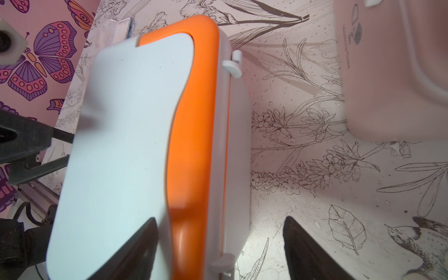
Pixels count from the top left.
> For the fingers to point straight at the orange handle at pixel <193, 121>, how much horizontal and vertical travel is needed? Answer in a sentence.
The horizontal and vertical correction to target the orange handle at pixel <193, 121> is 1.8 centimeters left and 5.0 centimeters up.
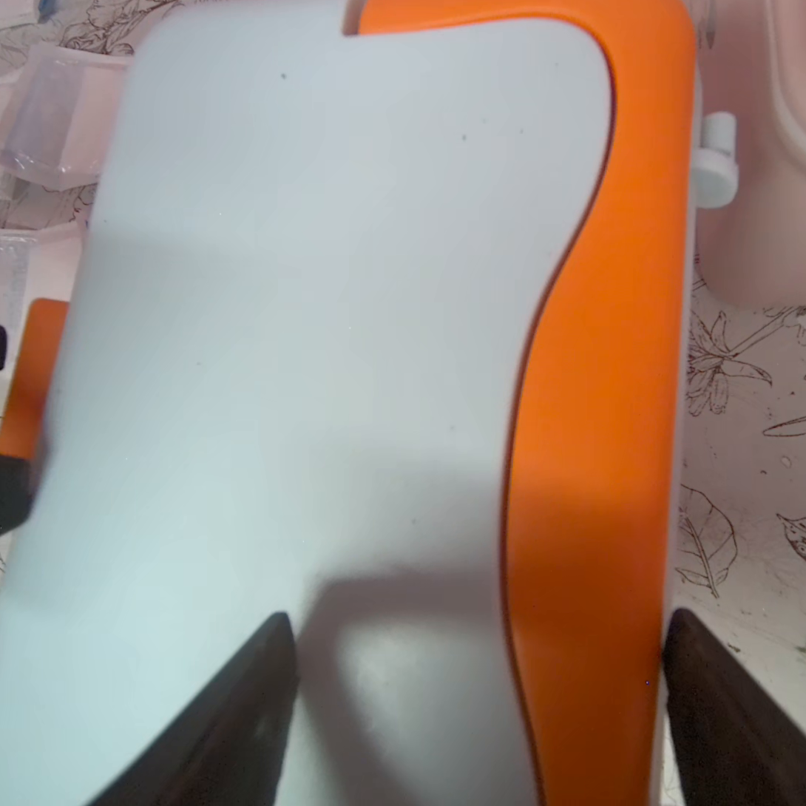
> For the fingers to point straight at the orange handle at pixel <595, 307>, how much horizontal and vertical travel is needed? Answer in a sentence.
The horizontal and vertical correction to target the orange handle at pixel <595, 307> is 2.1 centimeters right and 5.4 centimeters up.
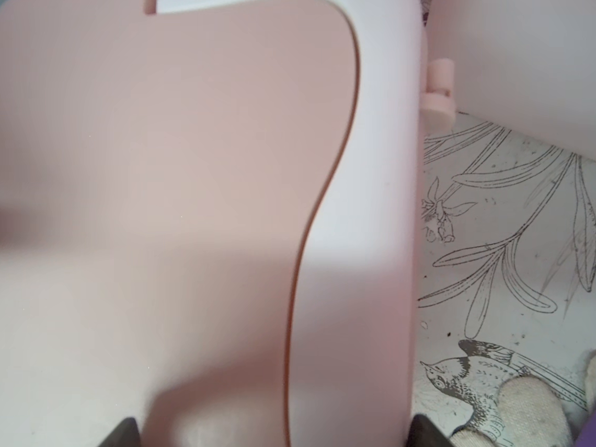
> For the fingers to point straight at the pink handle at pixel <438, 99>, how much horizontal and vertical travel is needed? Answer in a sentence.
The horizontal and vertical correction to target the pink handle at pixel <438, 99> is 4.3 centimeters right and 7.7 centimeters up.
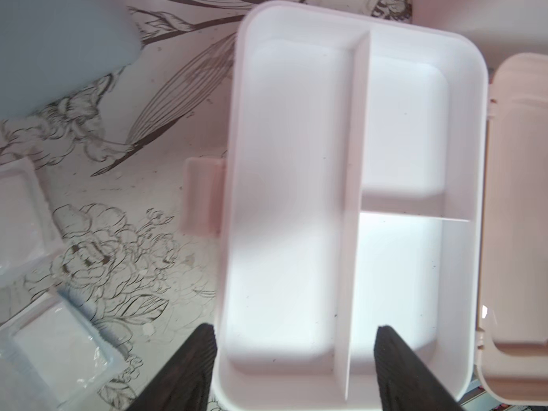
> For the fingers to point straight at the gauze at pixel <40, 351>, how much horizontal and vertical travel is needed? Answer in a sentence.
The horizontal and vertical correction to target the gauze at pixel <40, 351> is 22.9 centimeters left and 14.0 centimeters down.
